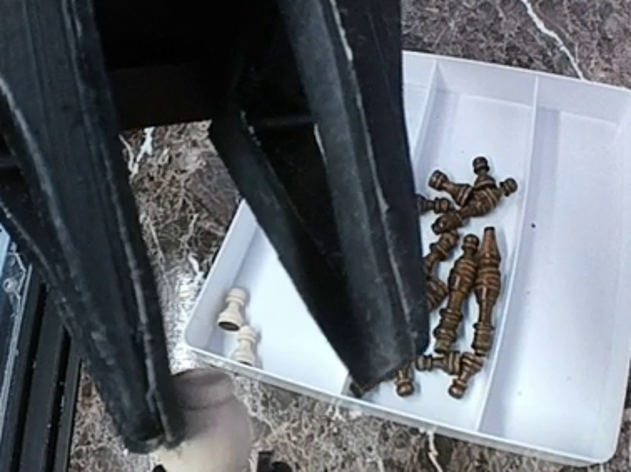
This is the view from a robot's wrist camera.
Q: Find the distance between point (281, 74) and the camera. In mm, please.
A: 105 mm.
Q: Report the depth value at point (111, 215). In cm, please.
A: Somewhere near 5.8 cm.
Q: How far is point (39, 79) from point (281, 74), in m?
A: approx 0.056 m
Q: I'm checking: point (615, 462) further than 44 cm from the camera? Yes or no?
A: no
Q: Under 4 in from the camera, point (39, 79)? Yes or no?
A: yes
